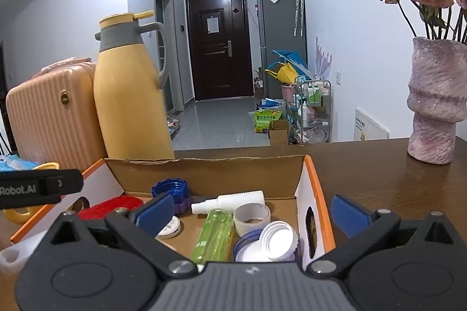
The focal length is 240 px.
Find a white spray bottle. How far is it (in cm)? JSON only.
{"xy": [233, 201], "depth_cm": 30.1}
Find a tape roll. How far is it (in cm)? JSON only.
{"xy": [253, 216], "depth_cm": 29.1}
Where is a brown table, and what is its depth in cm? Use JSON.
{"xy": [416, 196], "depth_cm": 30.5}
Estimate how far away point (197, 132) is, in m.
3.04
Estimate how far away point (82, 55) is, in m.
2.29
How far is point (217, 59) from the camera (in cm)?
432.7
